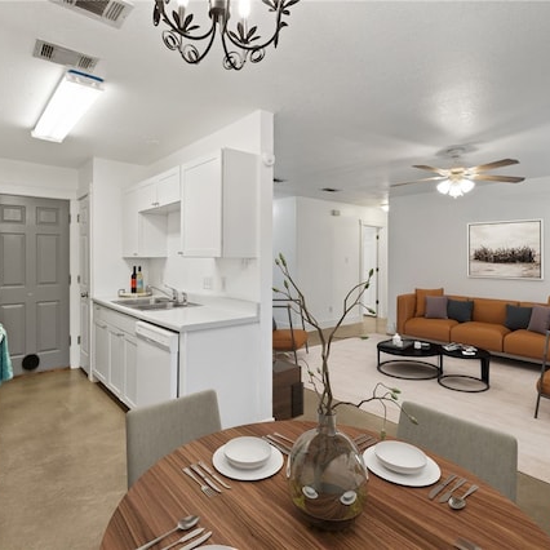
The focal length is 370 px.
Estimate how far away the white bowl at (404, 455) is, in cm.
115.1
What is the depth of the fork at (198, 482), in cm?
104.6
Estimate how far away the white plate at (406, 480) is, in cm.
108.9
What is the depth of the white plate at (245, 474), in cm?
112.7
